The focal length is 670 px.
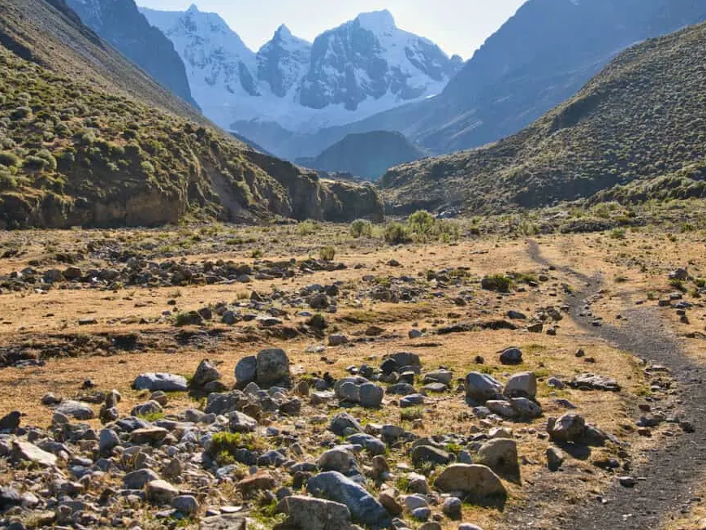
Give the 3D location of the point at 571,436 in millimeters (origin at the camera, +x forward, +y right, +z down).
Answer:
(9745, 3222, 2521)

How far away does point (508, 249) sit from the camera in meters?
42.1

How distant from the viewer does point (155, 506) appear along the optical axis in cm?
683

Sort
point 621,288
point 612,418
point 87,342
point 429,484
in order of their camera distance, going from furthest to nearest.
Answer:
point 621,288
point 87,342
point 612,418
point 429,484

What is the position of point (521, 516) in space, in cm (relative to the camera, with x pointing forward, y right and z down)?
(762, 194, 289)

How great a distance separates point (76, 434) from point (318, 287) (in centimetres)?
1599

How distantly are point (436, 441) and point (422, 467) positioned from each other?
1026 millimetres

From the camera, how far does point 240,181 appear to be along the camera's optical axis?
69.3 m

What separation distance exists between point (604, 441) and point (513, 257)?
28.9 meters

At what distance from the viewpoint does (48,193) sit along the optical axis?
4150cm

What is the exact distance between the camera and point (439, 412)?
11.0 metres

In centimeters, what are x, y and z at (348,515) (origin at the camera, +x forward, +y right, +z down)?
(678, -5, 254)

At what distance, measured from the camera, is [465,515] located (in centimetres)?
743

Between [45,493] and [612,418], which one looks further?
[612,418]

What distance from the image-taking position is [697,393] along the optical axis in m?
12.5

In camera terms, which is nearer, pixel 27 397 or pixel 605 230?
pixel 27 397

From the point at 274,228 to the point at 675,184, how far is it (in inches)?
1735

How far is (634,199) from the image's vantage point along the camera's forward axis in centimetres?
7344

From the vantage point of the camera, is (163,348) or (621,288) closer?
(163,348)

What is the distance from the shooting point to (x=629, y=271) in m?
30.9

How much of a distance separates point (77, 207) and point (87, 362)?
32.1 meters

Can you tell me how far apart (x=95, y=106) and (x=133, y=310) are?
48.2 meters

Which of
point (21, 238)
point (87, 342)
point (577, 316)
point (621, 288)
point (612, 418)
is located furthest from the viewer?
point (21, 238)
